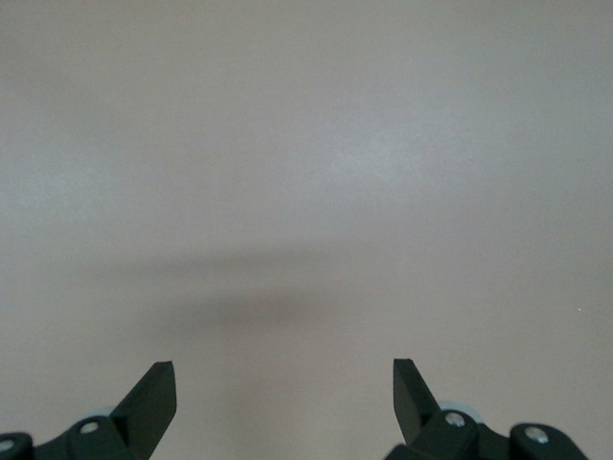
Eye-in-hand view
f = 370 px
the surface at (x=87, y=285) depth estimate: 61 centimeters
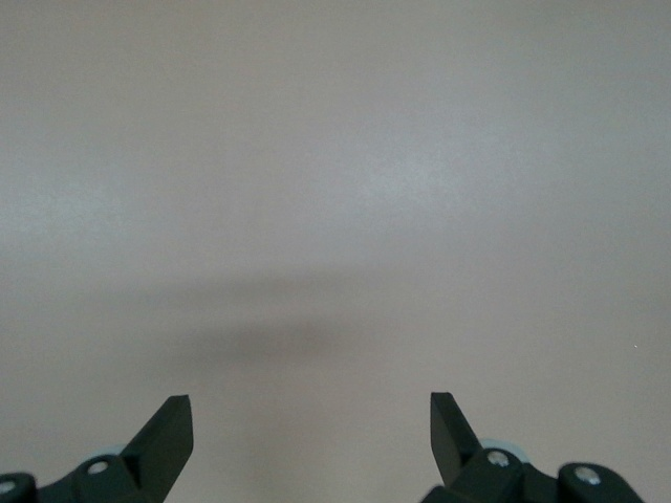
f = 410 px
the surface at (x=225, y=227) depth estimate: 59 centimeters
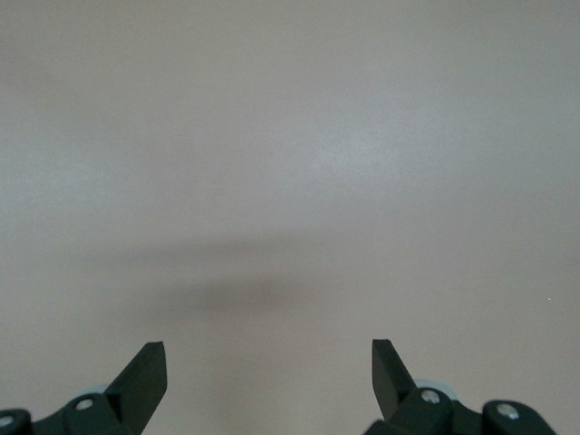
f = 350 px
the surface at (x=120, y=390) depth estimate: 11 centimeters
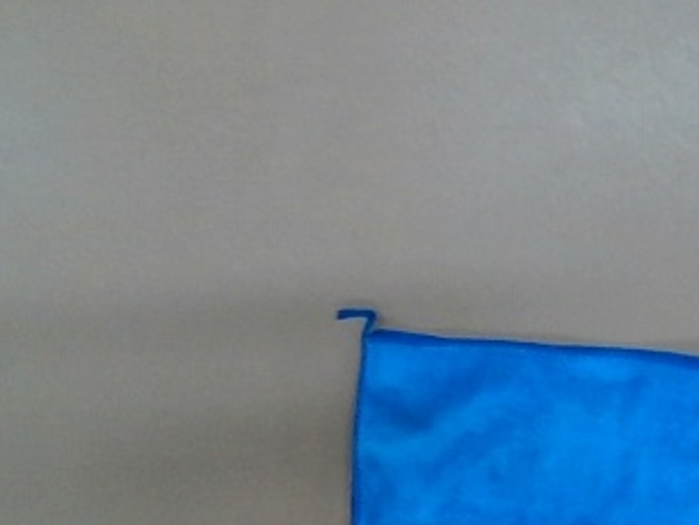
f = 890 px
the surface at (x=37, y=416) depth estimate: 65 centimeters
